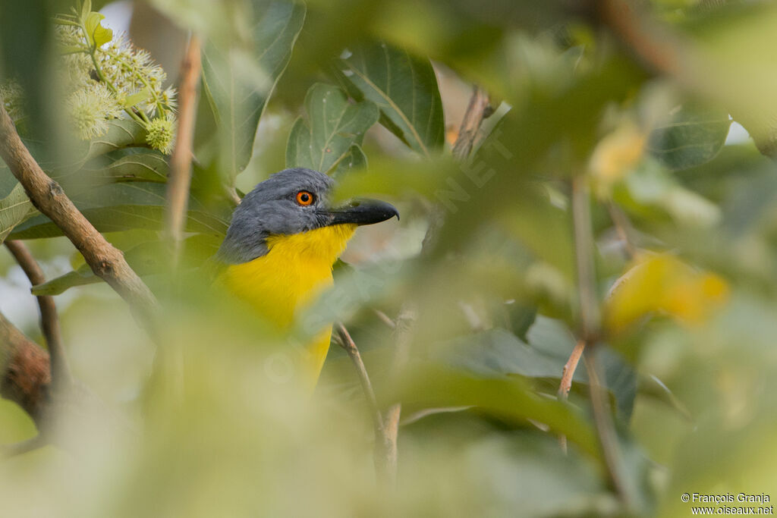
| the bird range from camera | 44.6 cm |
| range to the green leaf at (x=128, y=211) | 35.4 cm |
